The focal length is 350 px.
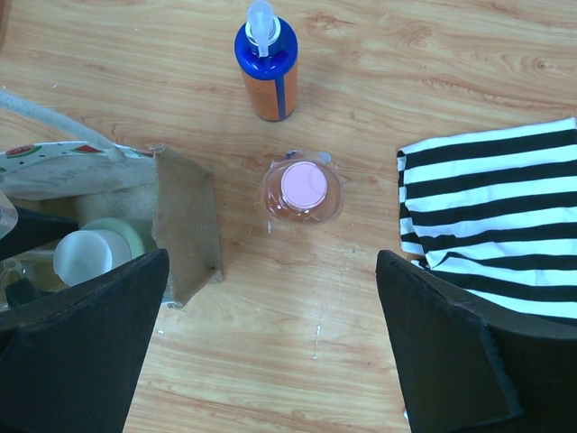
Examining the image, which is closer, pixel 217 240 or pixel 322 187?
pixel 322 187

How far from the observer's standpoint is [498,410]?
0.222ft

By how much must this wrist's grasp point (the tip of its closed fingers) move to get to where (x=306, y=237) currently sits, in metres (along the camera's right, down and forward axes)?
(0.032, 0.009, 0.277)

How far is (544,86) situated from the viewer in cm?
42.9

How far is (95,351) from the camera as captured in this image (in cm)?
9.5

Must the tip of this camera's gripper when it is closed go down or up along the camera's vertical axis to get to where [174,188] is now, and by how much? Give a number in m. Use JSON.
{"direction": "up", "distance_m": 0.043}

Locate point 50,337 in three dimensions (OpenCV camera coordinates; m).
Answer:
(-0.052, 0.027, 0.077)

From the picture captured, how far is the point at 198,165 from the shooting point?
15.56 inches

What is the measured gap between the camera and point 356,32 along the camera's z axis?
436 millimetres

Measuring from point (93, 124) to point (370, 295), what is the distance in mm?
404

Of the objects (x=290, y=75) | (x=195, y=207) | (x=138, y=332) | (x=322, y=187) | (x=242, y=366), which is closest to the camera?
(x=138, y=332)

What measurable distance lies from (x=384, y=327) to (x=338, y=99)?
0.931ft

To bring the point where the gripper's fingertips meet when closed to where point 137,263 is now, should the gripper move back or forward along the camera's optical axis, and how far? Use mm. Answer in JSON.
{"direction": "back", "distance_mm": 24}

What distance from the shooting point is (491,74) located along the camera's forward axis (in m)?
0.43

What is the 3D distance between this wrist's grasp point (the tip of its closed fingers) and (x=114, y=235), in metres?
0.19

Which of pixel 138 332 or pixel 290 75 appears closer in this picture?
pixel 138 332

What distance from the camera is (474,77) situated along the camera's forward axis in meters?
0.43

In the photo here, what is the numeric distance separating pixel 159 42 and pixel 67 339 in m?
0.45

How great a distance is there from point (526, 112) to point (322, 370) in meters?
0.40

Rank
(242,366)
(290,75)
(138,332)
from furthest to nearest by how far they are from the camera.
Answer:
(242,366) → (290,75) → (138,332)

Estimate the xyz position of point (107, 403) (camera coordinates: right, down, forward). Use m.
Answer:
(-0.052, 0.055, 0.101)

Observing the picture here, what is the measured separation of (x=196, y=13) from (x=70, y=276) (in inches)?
13.80

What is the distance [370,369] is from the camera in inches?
16.45

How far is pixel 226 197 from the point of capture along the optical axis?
1.412 feet

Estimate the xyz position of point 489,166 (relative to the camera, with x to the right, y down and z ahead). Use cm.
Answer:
(24.3, -5.7, 41.6)

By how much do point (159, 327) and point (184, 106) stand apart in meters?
0.27
